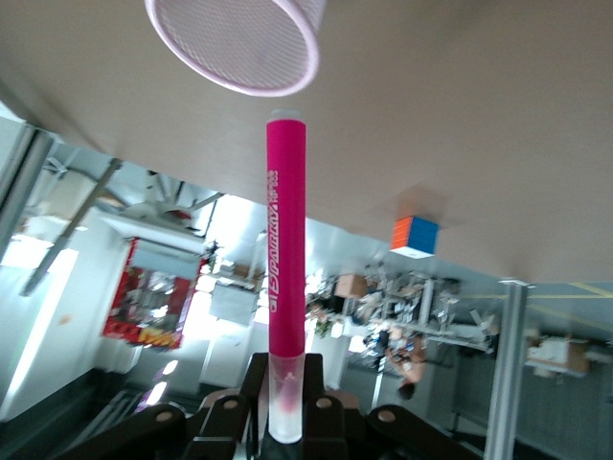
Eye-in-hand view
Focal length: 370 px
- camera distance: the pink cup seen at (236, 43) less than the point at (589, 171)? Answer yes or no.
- yes
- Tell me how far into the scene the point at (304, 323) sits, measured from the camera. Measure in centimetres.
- 14.4 cm
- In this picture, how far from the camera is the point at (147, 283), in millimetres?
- 1973 mm
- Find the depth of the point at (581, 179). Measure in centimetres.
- 41.3 cm
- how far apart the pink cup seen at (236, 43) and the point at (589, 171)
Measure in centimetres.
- 38.5 cm
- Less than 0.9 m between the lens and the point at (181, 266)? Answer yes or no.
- no
